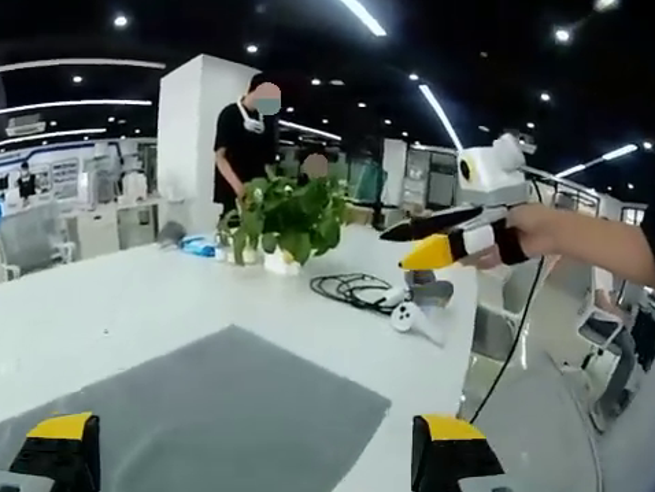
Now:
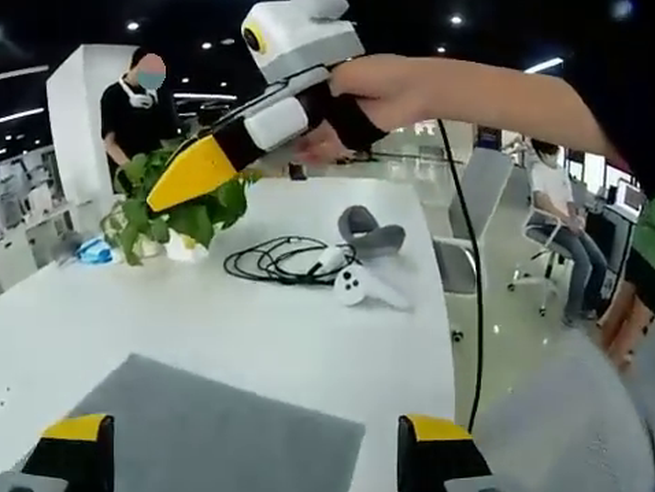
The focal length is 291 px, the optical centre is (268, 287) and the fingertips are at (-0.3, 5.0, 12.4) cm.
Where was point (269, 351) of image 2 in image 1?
[336, 345]
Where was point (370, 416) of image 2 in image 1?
[396, 398]
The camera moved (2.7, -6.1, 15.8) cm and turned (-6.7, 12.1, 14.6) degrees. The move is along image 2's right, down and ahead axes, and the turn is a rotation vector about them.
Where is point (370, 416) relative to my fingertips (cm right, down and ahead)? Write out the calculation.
Same point in image 1: (396, 398)
Lens distortion: large, but it mostly cancels out here
With the camera's turn undone = (396, 398) rotated by (6.7, -12.1, -14.6) degrees = (343, 330)
Parallax in y = 330 - 416 = -86 px
Pixels from centre = 330 - 287 = 43 px
Depth = (focal length · move down - pixels from centre · move ahead) / parallax = (291 · (-6.1) - 43 · 15.8) / (-86) = (-1775.1 - 679.4) / (-86) = -2454.5 / (-86) = 28.5 cm
Right of the camera ≈ 11.4 cm
Down from the camera ≈ 14.3 cm
Offset = (right, down, depth) - fingertips = (11.4, 14.3, 28.5) - (-0.3, 5.0, 12.4) = (11.7, 9.3, 16.1) cm
Between the fingers? no
